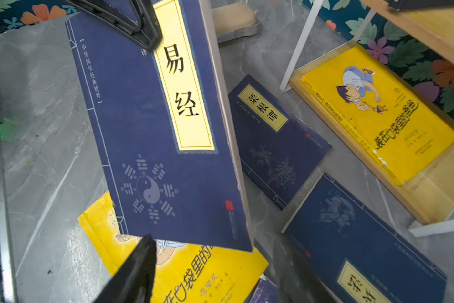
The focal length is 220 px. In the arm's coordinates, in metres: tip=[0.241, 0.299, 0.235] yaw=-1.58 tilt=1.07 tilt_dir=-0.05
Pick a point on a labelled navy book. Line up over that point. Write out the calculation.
Labelled navy book: pixel (282, 149)
Where the gripper would land: (197, 267)
Error right in the picture ~ 0.135 m
Error up in the picture ~ 0.150 m
Picture right, in the arm's axes = (cos(yaw), sin(yaw)) = (cos(-1.58), sin(-1.58)) = (-0.009, -1.000)
Picture up, in the arm's axes = (-sin(yaw), cos(yaw)) = (1.000, -0.009)
Move = error right * picture right + error up * picture up = 0.135 * (-0.009, -1.000) + 0.150 * (1.000, -0.009) = (0.149, -0.136) m
Target = tip + move = (0.241, 0.299) + (0.149, -0.136) = (0.390, 0.163) m
Distance to move = sqrt(0.149**2 + (-0.136)**2) = 0.202 m
Lined up before moving (within 0.02 m)? 0.202 >= 0.02, so no
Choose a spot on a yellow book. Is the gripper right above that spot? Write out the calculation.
Yellow book: pixel (402, 135)
Where the gripper would land: (197, 267)
Error right in the picture ~ 0.315 m
Error up in the picture ~ 0.158 m
Picture right, in the arm's axes = (cos(yaw), sin(yaw)) = (cos(-1.58), sin(-1.58)) = (-0.009, -1.000)
Picture up, in the arm's axes = (-sin(yaw), cos(yaw)) = (1.000, -0.009)
Move = error right * picture right + error up * picture up = 0.315 * (-0.009, -1.000) + 0.158 * (1.000, -0.009) = (0.155, -0.316) m
Target = tip + move = (0.241, 0.299) + (0.155, -0.316) = (0.396, -0.017) m
Distance to move = sqrt(0.155**2 + (-0.316)**2) = 0.352 m
Lined up (within 0.02 m)? 0.352 >= 0.02, so no
